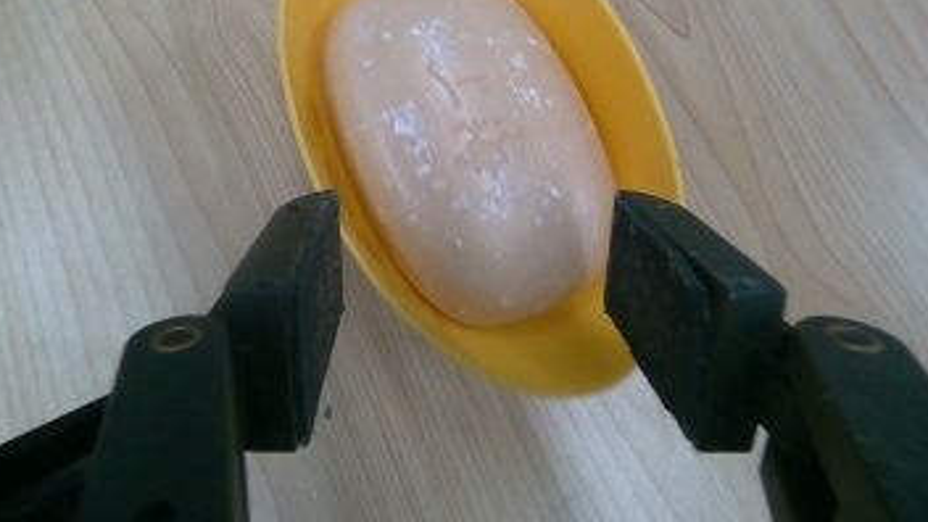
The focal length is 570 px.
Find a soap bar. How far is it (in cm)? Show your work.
Position in the image: (465, 130)
Endpoints: (362, 196), (577, 89)
Apparent span = sqrt((577 - 362)**2 + (196 - 89)**2) = 240 px
Real span ~ 5.7 cm
Distance = focal length * real span / apparent span = 570 * 5.7 / 240 = 13.5 cm
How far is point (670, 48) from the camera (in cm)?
18.6
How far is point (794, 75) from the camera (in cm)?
18.2
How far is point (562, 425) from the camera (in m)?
0.161
